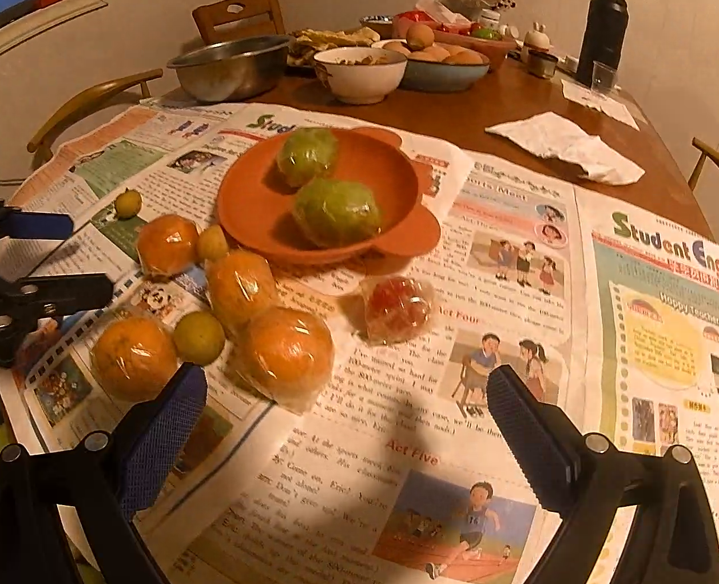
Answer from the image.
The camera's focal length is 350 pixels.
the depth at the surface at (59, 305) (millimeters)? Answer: about 111mm
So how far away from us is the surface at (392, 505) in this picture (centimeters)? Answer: about 12.1cm
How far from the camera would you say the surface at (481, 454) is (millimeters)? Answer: about 136mm
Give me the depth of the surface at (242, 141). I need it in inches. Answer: about 12.0in
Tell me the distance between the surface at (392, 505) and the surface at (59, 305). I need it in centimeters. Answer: about 16.3cm
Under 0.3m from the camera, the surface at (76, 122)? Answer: nope
